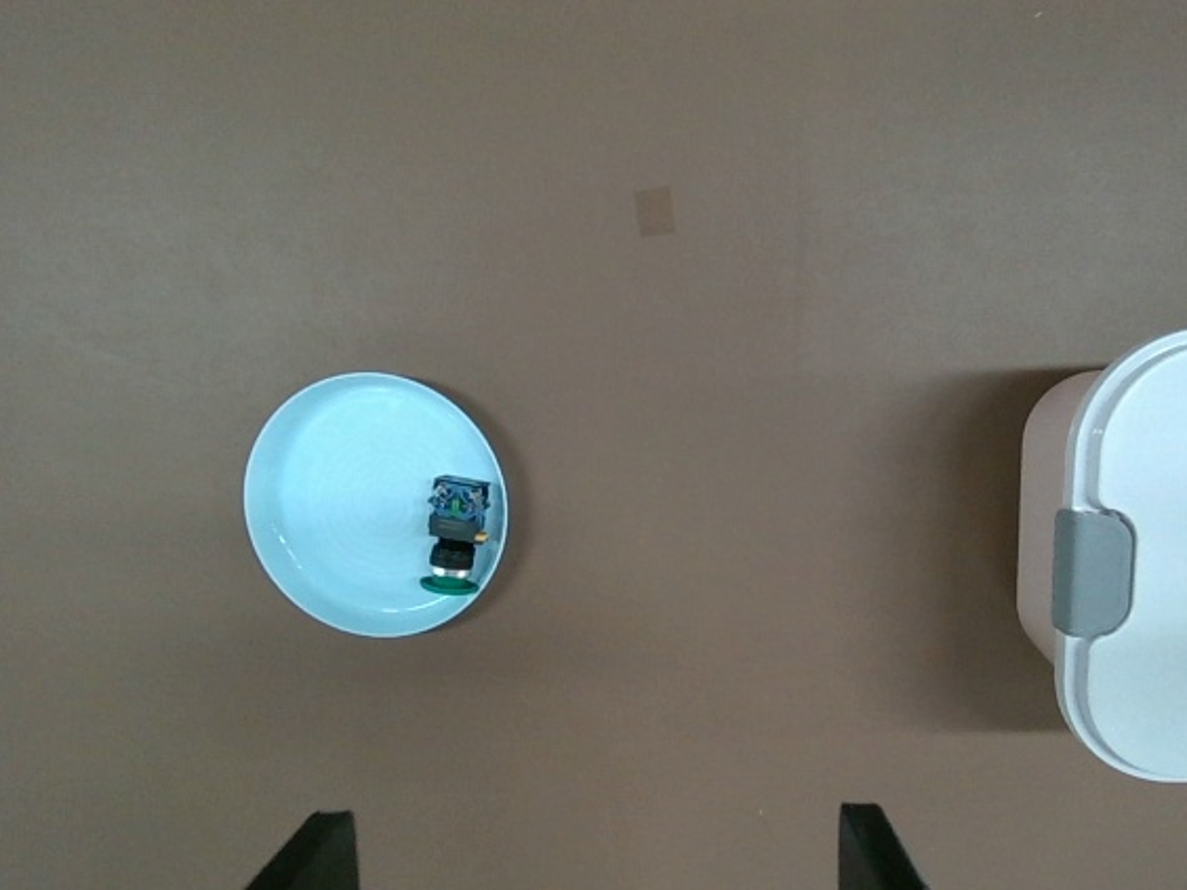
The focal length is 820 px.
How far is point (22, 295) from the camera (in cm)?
56.7
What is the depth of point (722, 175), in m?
0.529
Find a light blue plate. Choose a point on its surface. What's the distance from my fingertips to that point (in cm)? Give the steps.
Where the fingertips would meet: at (603, 822), depth ≈ 16.4 cm
Light blue plate: at (350, 453), depth ≈ 57.3 cm
Ahead = object depth − fingertip depth = 57.3 − 16.4 = 40.9 cm
Right of the fingertips ≈ -20.4 cm
Down from the fingertips ≈ -10.5 cm
Straight-line distance = √(ahead² + right² + down²) = √(40.9² + (-20.4)² + (-10.5)²) = 46.9 cm
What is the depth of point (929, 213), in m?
0.526
